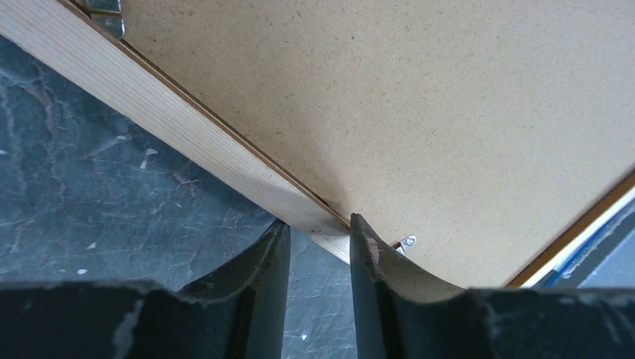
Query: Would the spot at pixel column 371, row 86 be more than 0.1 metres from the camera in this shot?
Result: Yes.
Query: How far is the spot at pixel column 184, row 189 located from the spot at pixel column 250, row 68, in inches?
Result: I'd say 2.2 inches.
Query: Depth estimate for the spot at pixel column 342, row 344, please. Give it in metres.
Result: About 0.229 metres.
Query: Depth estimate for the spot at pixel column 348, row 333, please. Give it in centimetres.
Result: Roughly 22.5 centimetres.
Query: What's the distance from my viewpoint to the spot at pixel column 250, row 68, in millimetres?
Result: The spot at pixel column 250, row 68 sits about 113 millimetres away.
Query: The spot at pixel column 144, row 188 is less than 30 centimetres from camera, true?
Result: Yes.
